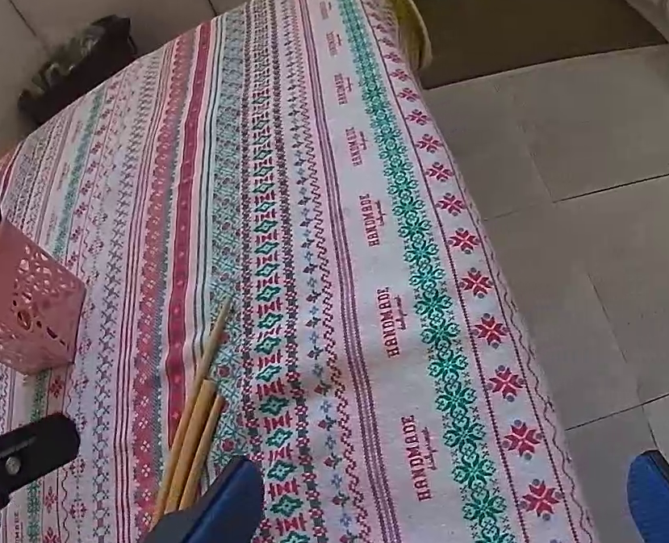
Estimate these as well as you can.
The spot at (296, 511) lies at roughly 22.0 cm from the camera.
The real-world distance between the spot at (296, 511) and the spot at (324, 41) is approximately 38.1 cm.
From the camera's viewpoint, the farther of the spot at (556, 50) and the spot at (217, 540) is the spot at (556, 50).
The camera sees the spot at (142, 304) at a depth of 33.5 cm.
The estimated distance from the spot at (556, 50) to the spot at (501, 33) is 12.2 cm.
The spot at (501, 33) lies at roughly 85.7 cm from the camera.
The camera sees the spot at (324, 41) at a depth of 42.4 cm.
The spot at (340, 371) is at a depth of 24.6 cm.
